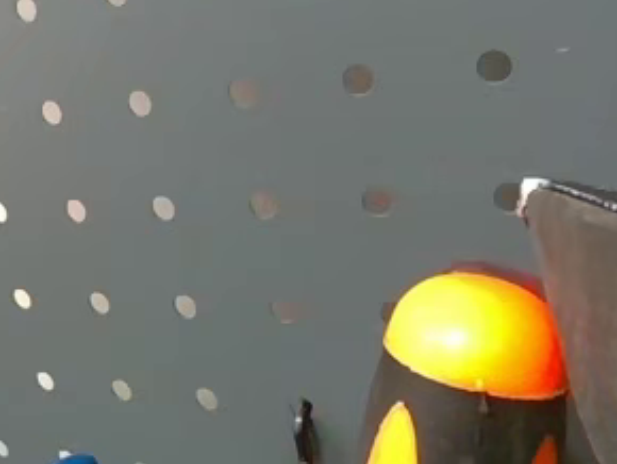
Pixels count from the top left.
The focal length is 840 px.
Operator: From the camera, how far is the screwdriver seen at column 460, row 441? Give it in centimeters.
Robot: 13.5
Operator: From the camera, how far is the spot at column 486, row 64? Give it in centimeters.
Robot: 14.8
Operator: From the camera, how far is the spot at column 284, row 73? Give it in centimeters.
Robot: 16.2
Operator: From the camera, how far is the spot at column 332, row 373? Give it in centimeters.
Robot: 18.6
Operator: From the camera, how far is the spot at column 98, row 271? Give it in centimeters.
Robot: 19.9
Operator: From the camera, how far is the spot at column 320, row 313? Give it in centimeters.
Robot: 18.1
